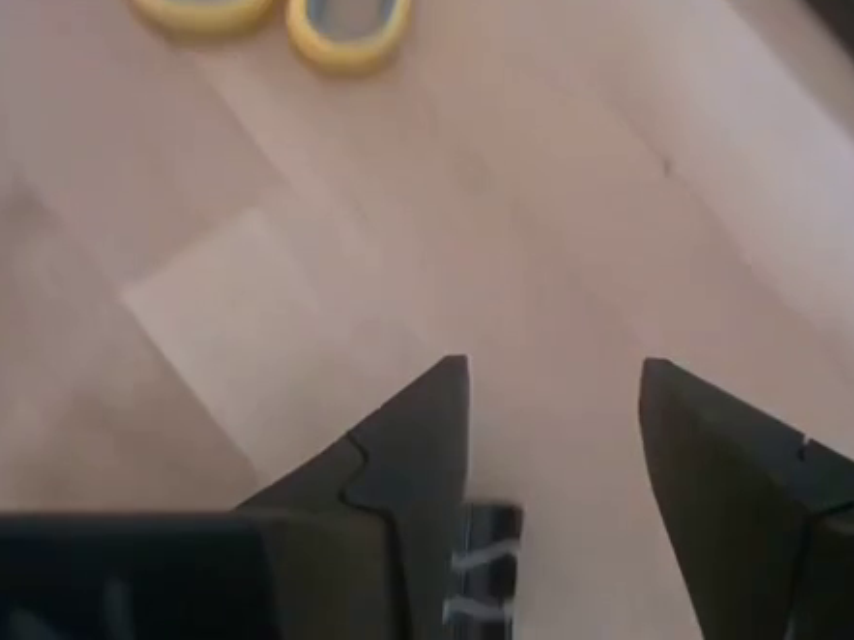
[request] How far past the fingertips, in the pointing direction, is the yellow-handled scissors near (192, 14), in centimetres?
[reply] The yellow-handled scissors near (192, 14): 7.1cm.
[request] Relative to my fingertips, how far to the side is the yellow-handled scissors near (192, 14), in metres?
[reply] That's 0.087m to the left.
